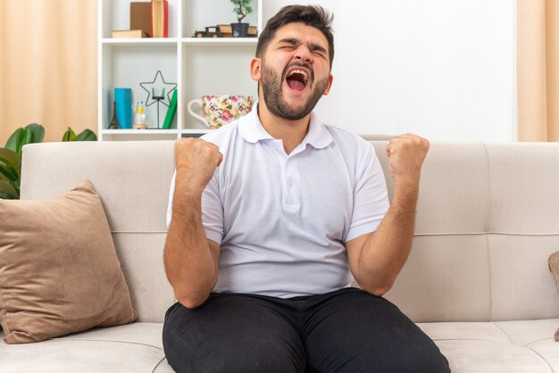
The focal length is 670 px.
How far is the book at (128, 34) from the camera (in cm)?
340.6
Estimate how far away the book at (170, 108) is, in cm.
346.3
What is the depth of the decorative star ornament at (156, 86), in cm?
359.6
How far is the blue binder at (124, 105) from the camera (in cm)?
348.2
